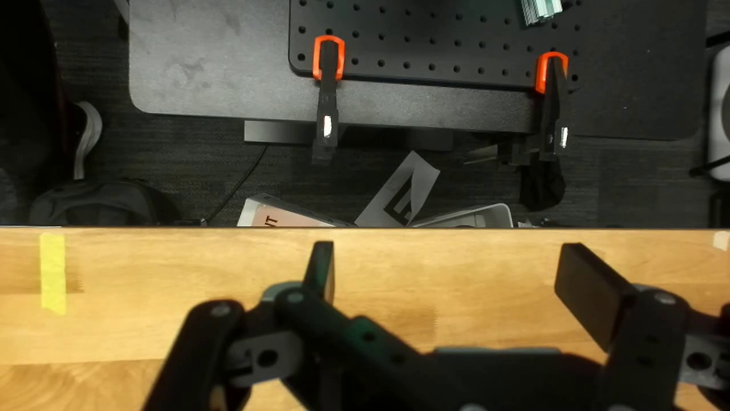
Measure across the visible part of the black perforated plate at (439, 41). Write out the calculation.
Actual size ~ 35.5 cm
Edge pixels: (289, 44), (583, 44)
Apparent size = 583 - 289 = 294 px
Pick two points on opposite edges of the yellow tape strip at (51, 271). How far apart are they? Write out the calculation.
Actual size ~ 8.6 cm
Edge pixels: (51, 233), (53, 311)
Apparent size = sqrt((53 - 51)**2 + (311 - 233)**2) = 78 px
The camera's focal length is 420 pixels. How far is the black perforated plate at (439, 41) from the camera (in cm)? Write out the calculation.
Depth = focal length * actual size / apparent size = 420 * 35.5 / 294 = 50.7 cm
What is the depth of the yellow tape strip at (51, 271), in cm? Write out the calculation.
Depth = focal length * actual size / apparent size = 420 * 8.6 / 78 = 46.3 cm
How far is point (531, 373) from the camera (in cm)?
8.9
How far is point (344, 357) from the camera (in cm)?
8.7
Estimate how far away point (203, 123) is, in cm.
121.2
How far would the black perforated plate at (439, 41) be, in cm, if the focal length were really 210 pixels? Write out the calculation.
Depth = focal length * actual size / apparent size = 210 * 35.5 / 294 = 25.4 cm
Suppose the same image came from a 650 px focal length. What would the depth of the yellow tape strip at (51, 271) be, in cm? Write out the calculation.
Depth = focal length * actual size / apparent size = 650 * 8.6 / 78 = 71.7 cm
